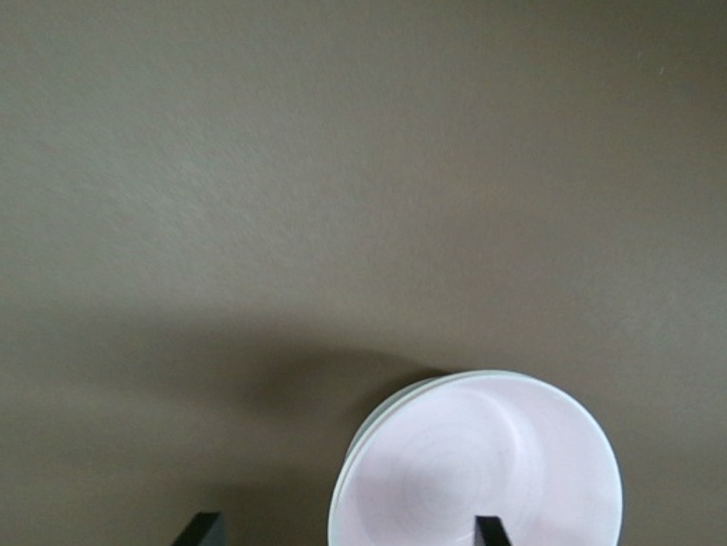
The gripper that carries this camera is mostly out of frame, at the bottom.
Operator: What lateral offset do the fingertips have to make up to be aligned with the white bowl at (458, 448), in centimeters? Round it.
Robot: Right by 4 cm.
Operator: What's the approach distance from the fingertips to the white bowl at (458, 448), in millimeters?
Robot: 84 mm.
